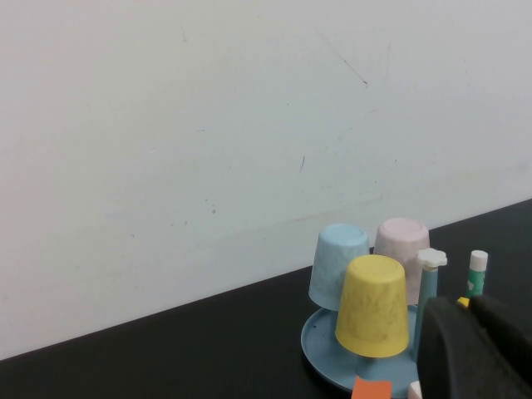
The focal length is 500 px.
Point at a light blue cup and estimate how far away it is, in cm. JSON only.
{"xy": [342, 243], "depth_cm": 56.3}
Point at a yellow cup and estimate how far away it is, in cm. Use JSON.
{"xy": [371, 326], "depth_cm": 45.5}
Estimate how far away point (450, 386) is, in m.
0.087
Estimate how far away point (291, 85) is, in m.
0.683
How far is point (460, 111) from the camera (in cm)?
86.3
